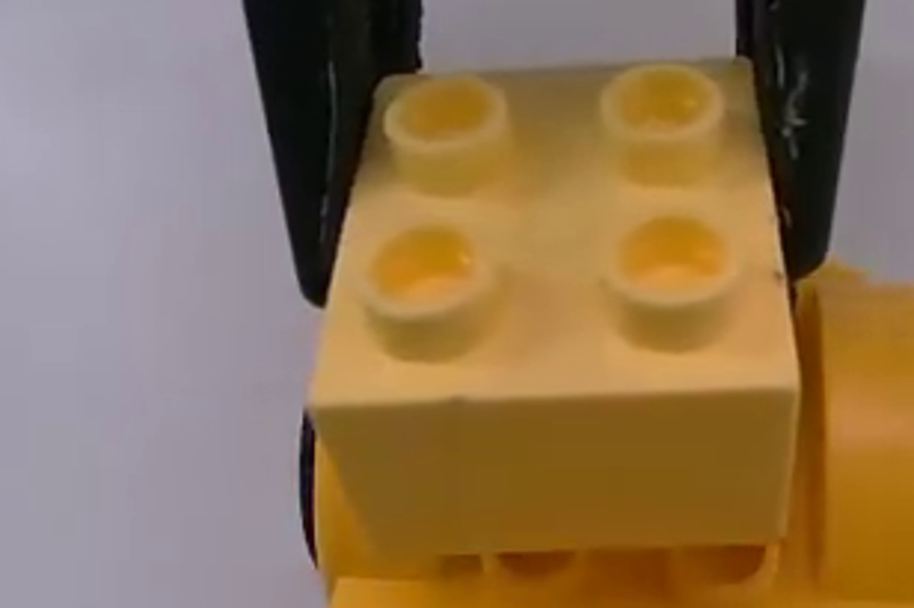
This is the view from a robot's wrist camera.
open gripper how much for the pale brick?
A: 3.4 cm
B: 2.2 cm
-> A
Work out how far the pale brick is from the camera's viewpoint.
A: 14.5 cm
B: 24.7 cm
C: 5.0 cm
D: 8.6 cm
-> D
